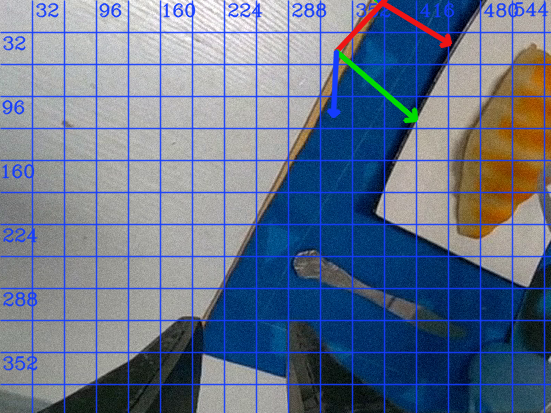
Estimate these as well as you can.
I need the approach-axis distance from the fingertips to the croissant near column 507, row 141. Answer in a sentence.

That'd be 269 millimeters.

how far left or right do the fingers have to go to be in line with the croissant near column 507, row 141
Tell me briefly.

Something like 198 millimeters to the right.

